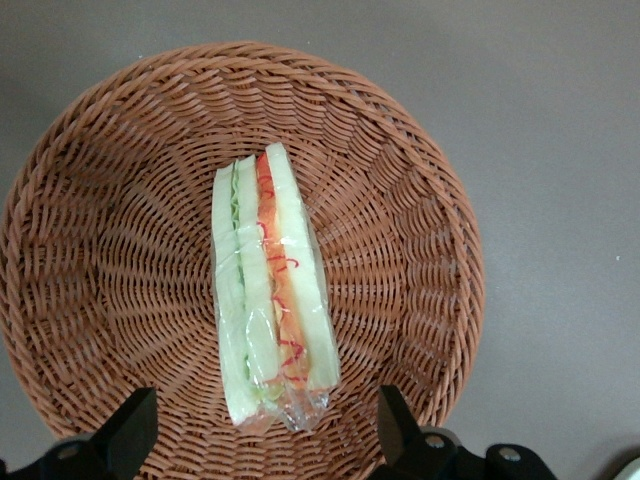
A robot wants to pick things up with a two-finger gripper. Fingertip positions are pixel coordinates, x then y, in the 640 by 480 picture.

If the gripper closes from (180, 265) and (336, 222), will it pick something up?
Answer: Yes

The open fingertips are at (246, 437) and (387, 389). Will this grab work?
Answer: No

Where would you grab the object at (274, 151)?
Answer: [[190, 296], [337, 250]]

